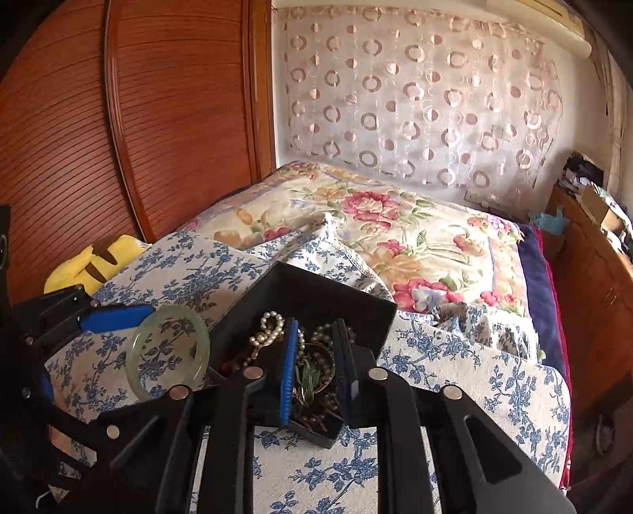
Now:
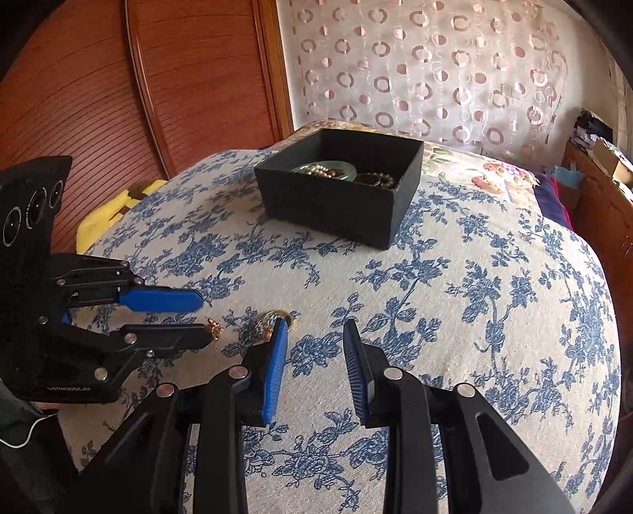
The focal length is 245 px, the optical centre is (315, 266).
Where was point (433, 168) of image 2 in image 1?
[413, 225]
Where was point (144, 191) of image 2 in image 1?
[109, 248]
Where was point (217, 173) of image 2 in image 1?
[169, 276]
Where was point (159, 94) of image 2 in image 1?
[131, 130]
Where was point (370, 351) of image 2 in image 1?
on the gripper
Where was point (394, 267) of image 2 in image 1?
[333, 467]
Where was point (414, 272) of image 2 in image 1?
[352, 472]
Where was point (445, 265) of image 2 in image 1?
hidden
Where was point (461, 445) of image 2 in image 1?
on the gripper
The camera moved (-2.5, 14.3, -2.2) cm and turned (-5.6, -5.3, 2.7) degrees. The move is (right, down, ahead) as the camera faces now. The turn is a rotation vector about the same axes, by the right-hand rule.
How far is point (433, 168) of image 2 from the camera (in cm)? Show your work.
Match in image 1: (413, 225)
Lens distortion: too large to triangulate
Estimated depth: about 89.4 cm
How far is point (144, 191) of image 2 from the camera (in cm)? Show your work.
Match in image 1: (109, 248)
Lens distortion: too large to triangulate
Estimated depth: about 54.3 cm
